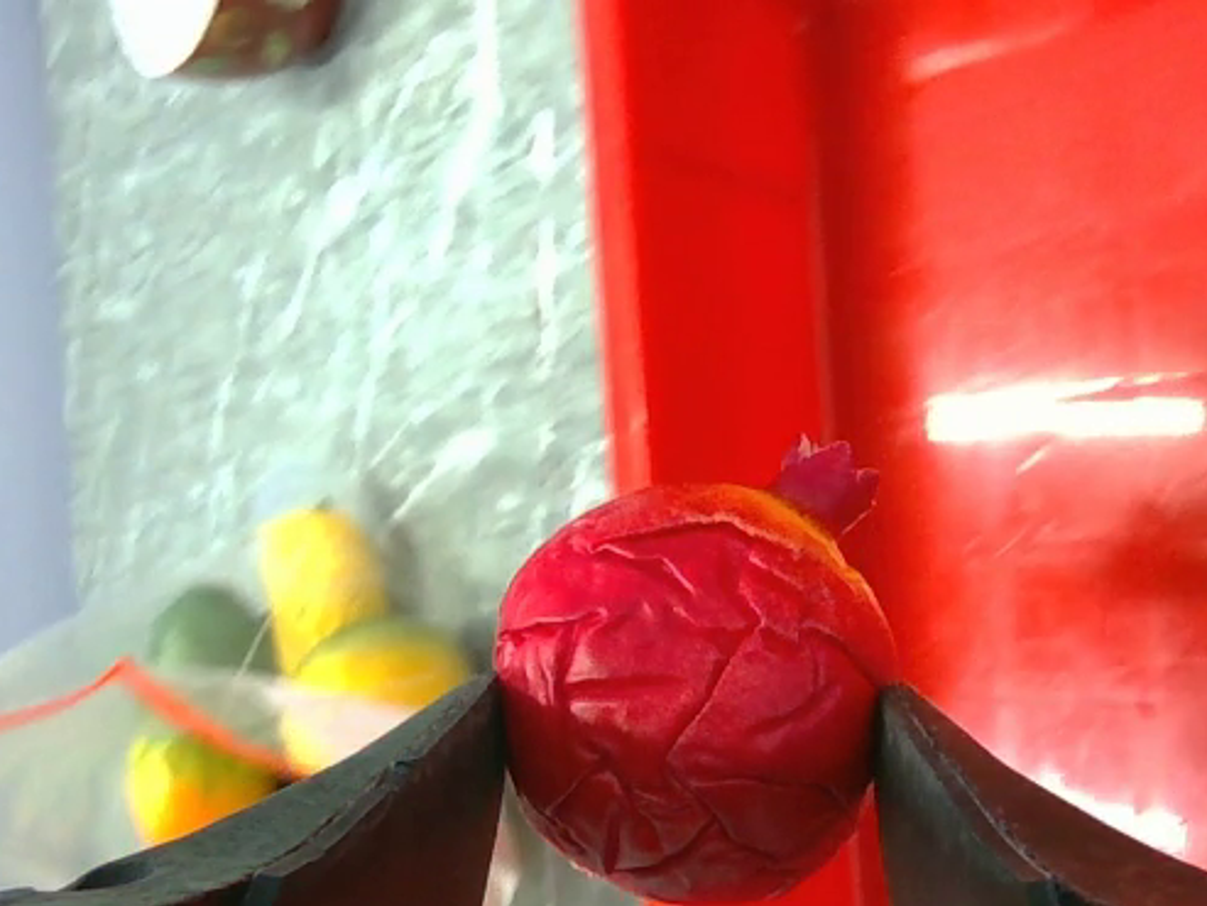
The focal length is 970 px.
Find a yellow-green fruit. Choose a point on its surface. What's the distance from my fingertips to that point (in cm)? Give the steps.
Where the fingertips would meet: pixel (687, 702), depth: about 14.9 cm
Yellow-green fruit: pixel (189, 784), depth: about 38.1 cm
Forward = object depth - fingertip depth = 38.1 - 14.9 = 23.2 cm
Right of the fingertips: about -20.7 cm
Down from the fingertips: about 6.2 cm
Total distance = sqrt(forward^2 + right^2 + down^2) = sqrt(23.2^2 + (-20.7)^2 + 6.2^2) = 31.7 cm
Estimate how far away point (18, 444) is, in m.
0.68
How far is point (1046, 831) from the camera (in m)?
0.09
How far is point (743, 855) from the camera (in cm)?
12.9
